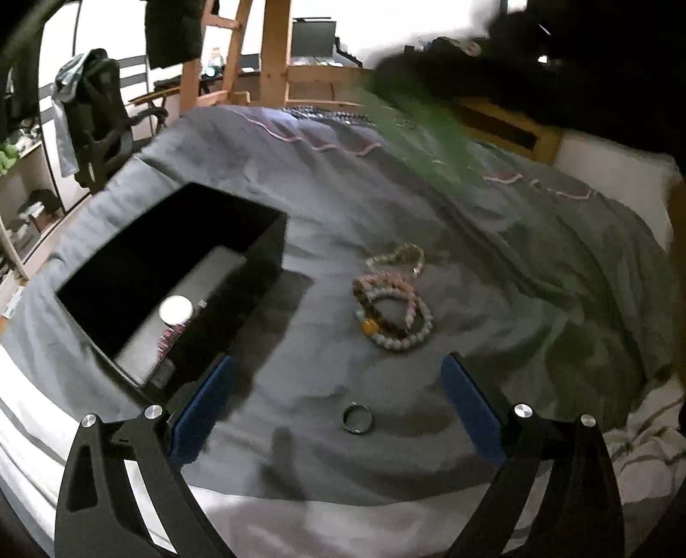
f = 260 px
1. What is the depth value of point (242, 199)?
It's 21.4 cm away.
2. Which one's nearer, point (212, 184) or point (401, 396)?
point (401, 396)
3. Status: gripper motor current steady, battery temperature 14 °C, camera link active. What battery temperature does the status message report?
14 °C.
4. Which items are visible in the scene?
Black box, beaded bracelets, ring, bedding, office chair, gripper jaws.
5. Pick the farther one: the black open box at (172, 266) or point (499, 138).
Point (499, 138) is more distant.
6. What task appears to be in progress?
Sorting jewellery, possibly into a box.
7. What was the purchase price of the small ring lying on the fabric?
The price of the ring cannot be determined from the photo.
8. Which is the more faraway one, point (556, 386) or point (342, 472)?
Looks like point (556, 386).
